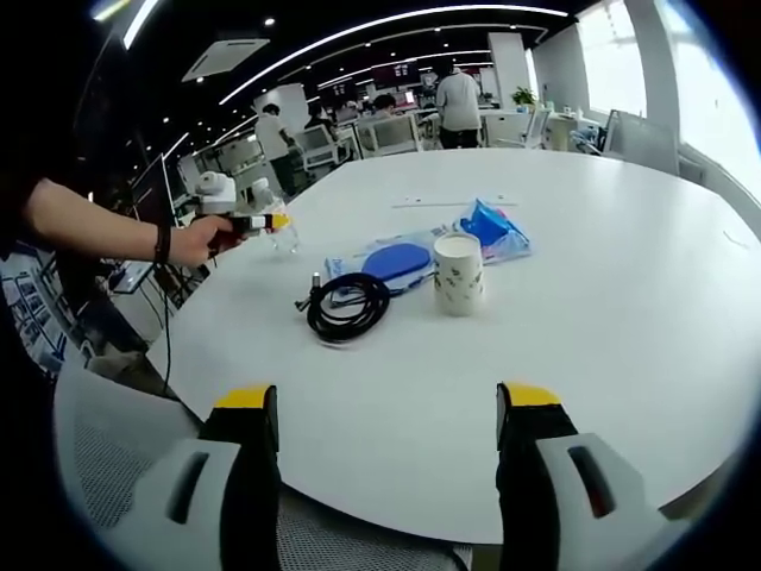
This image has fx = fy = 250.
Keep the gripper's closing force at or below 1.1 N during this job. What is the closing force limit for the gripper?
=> The gripper's closing force limit is 1.1 N.
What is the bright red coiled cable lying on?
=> The coiled cable is black, and it lies on the white table.
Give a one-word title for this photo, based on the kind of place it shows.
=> Office
Which would the camera see as farther away: the bottle located at (281,233) or the table located at (595,309)?
=> bottle
What length does the patterned white cup located at (458,273) have (cm)?
=> 9.9
would the patterned white cup located at (458,273) be more than 10 cm across
True or false?
=> false
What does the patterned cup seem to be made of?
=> Paper
How much distance separates the camera from the patterned white cup located at (458,273) (cm)?
=> 26.3
